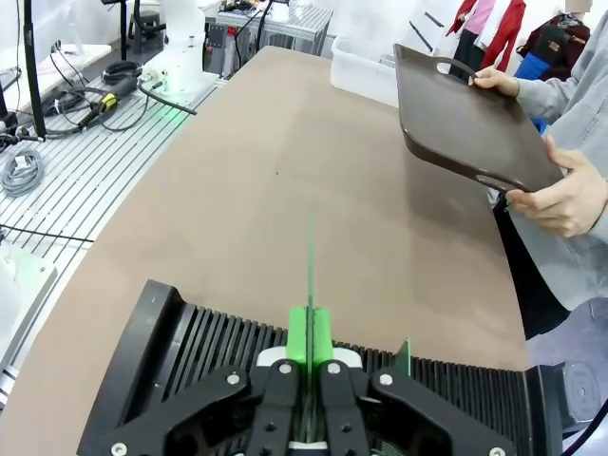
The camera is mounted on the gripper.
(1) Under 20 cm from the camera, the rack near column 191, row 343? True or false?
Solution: False
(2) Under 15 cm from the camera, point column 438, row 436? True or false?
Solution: True
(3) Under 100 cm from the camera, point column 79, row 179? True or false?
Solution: True
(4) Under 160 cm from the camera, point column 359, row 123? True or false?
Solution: True
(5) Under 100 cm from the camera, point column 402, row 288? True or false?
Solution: True
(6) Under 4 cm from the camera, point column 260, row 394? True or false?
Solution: False
